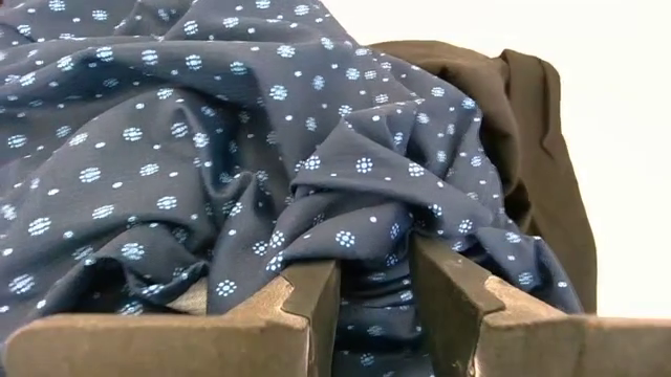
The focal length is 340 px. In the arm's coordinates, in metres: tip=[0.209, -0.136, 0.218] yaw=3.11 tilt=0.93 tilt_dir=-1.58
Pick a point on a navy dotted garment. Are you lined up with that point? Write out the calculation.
Navy dotted garment: pixel (372, 251)
Going straight down, the gripper lands at: (371, 247)
Error right in the image ≈ -0.001 m
Error up in the image ≈ -0.009 m
Image right, in the arm's axes = (cos(yaw), sin(yaw)) = (cos(3.11), sin(3.11)) = (-1.000, 0.032)
Image up, in the arm's axes = (-sin(yaw), cos(yaw)) = (-0.032, -1.000)
Move = error right · image right + error up · image up = -0.001 · (-1.000, 0.032) + (-0.009) · (-0.032, -1.000) = (0.001, 0.009) m
New position = tip + move = (0.209, -0.136) + (0.001, 0.009) = (0.210, -0.127) m
Distance to move = √(0.001² + 0.009²) = 0.009 m
Lined up (within 0.02 m)? 0.009 < 0.02, so yes
